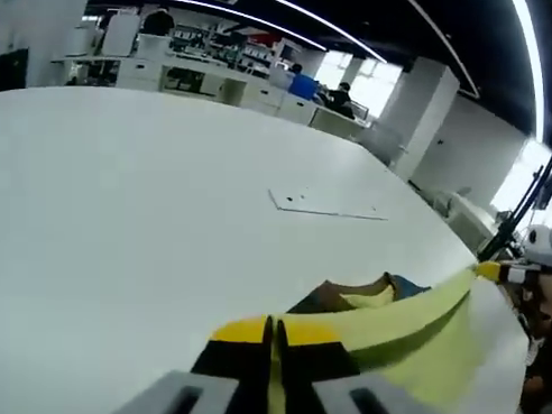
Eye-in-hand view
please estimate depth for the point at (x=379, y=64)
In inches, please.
Somewhere near 185.6 in.
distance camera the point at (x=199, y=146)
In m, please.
Around 0.428 m.
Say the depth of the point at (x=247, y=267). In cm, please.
It's 23.7 cm away.
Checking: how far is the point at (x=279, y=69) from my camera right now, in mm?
Roughly 2519 mm from the viewpoint.
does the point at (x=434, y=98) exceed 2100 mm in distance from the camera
Yes.
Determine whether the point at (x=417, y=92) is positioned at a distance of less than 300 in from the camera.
Yes.
